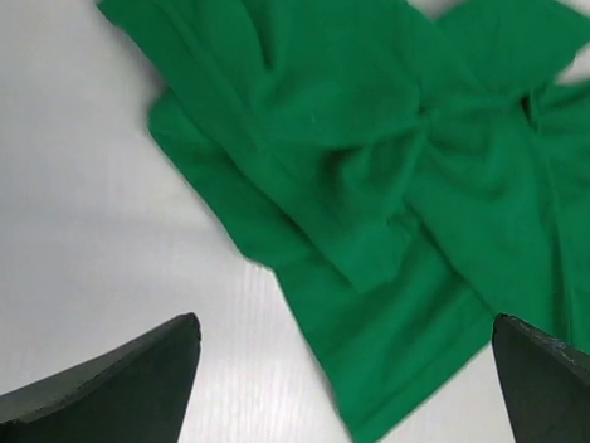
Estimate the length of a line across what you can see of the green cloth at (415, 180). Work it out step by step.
Real span ~ 25.5 cm
Opposite edges: (393, 426), (431, 19)
Span in pixels = sqrt((431 - 393)**2 + (426 - 19)**2) = 409 px
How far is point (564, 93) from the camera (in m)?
0.349
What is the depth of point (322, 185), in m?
0.263
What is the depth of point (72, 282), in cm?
23.6
